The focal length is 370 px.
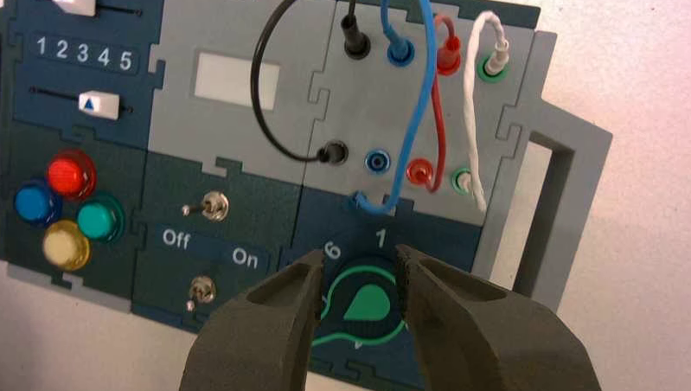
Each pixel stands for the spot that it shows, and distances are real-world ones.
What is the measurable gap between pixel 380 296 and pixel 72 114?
0.712 ft

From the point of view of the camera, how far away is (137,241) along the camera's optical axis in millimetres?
227

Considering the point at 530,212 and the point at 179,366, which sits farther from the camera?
the point at 179,366

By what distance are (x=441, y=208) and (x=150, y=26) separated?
0.635ft

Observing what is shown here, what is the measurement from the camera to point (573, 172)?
0.181m

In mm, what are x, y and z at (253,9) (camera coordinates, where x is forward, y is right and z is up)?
(197, -50, 100)

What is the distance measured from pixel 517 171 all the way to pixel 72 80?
0.263 meters

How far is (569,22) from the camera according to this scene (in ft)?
0.820

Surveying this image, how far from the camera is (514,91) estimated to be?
181 millimetres

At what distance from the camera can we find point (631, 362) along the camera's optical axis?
10.65 inches

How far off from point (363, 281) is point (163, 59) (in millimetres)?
169

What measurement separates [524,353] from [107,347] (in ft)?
1.305

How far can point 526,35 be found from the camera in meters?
0.178

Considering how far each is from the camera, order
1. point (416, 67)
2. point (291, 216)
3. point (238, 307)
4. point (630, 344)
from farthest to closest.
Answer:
point (630, 344), point (291, 216), point (416, 67), point (238, 307)

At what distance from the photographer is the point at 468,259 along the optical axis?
0.641ft

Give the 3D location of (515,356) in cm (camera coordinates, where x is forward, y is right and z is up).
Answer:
(7.1, 3.3, -3.1)

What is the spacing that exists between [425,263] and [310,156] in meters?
0.106

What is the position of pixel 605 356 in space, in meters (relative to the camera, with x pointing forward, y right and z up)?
(0.273, 0.192, -0.119)

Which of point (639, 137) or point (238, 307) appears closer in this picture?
point (238, 307)

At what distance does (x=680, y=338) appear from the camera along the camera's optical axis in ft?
0.866

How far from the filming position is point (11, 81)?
22.7 centimetres

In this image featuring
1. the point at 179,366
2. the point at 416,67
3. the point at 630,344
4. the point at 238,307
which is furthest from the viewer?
the point at 179,366

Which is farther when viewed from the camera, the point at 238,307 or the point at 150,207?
the point at 150,207
